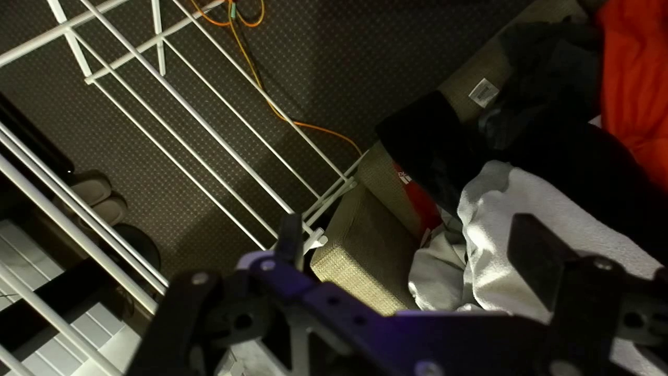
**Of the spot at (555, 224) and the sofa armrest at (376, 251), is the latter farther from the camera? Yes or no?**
Yes

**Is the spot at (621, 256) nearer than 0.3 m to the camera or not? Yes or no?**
No

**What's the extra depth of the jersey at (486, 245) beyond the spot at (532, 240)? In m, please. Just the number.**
0.383

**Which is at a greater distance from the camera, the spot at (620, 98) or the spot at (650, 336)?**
spot at (620, 98)

